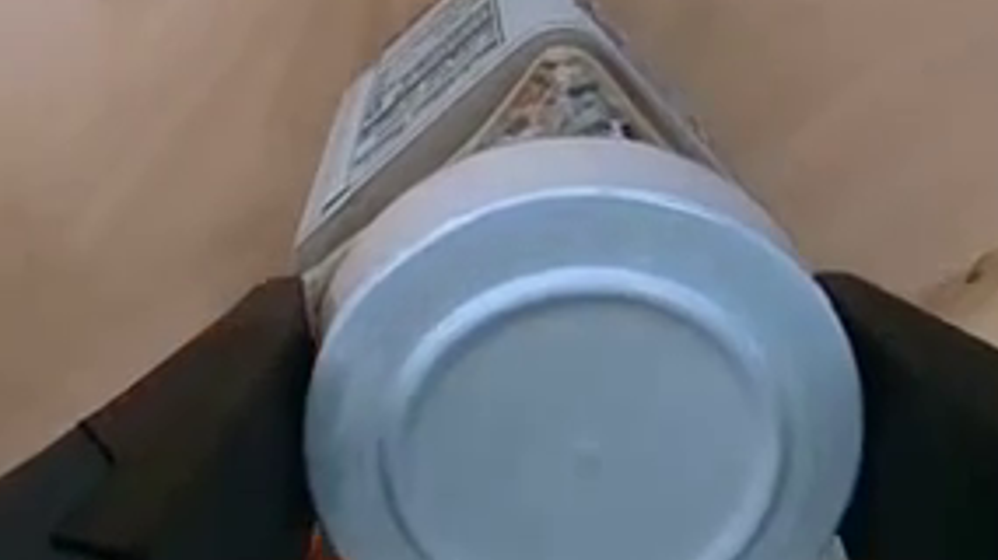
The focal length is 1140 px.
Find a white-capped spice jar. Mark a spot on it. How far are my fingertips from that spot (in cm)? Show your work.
Where the fingertips would meet: at (548, 338), depth: about 11.0 cm
White-capped spice jar: at (586, 439), depth: about 9.0 cm
Ahead = object depth - fingertip depth = 9.0 - 11.0 = -2.0 cm
Right of the fingertips: about 0.1 cm
Down from the fingertips: about 0.5 cm
Total distance = sqrt(ahead^2 + right^2 + down^2) = sqrt((-2.0)^2 + 0.1^2 + 0.5^2) = 2.1 cm
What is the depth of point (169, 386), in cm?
8.0
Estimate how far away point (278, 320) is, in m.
0.092
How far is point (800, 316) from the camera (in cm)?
8.9
